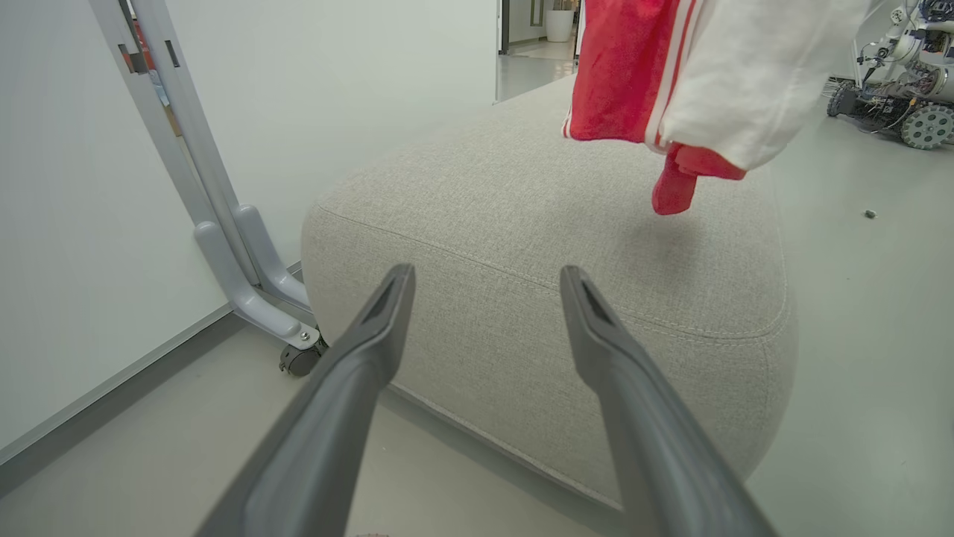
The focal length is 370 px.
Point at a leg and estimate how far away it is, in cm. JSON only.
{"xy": [254, 298], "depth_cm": 64.9}
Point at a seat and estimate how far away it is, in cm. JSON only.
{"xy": [559, 245], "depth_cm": 32.2}
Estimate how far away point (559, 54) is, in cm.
393.5
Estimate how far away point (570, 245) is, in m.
0.322
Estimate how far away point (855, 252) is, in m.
0.901
